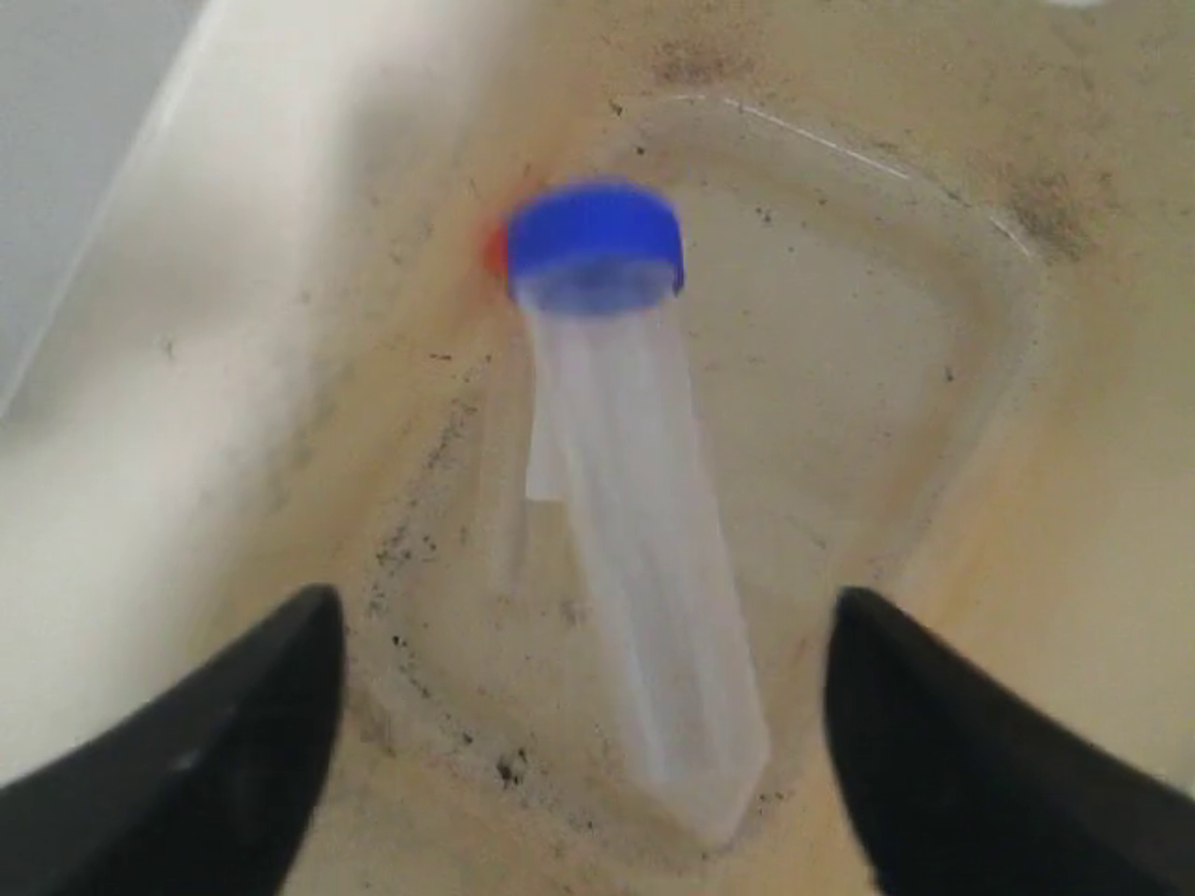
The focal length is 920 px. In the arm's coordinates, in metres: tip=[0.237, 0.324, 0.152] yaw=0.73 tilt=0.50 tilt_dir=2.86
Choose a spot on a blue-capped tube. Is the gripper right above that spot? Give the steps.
Blue-capped tube: pixel (635, 562)
Going straight down, the gripper lands at: (729, 553)
Gap right in the picture ≈ -0.026 m
Gap up in the picture ≈ -0.004 m
Picture right, in the arm's axes = (cos(yaw), sin(yaw)) = (cos(0.73), sin(0.73)) = (0.745, 0.667)
Picture up, in the arm's axes = (-sin(yaw), cos(yaw)) = (-0.667, 0.745)
Move = gap right × picture right + gap up × picture up = -0.026 × (0.745, 0.667) + (-0.004) × (-0.667, 0.745) = (-0.017, -0.020) m
Goal = tip + move = (0.237, 0.324) + (-0.017, -0.020) = (0.220, 0.304) m
Distance to move = √((-0.017)² + (-0.020)²) = 0.026 m
Lined up (within 0.02 m)? 0.026 ≥ 0.02, so no
